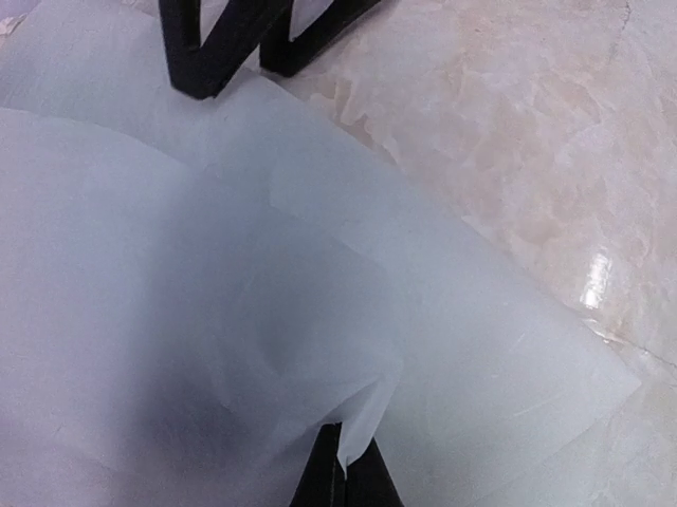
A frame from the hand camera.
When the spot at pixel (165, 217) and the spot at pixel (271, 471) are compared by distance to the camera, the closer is the spot at pixel (271, 471).
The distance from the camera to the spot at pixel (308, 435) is 99 mm.
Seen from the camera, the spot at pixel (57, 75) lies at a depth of 152 mm.
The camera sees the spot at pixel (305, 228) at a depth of 117 mm.
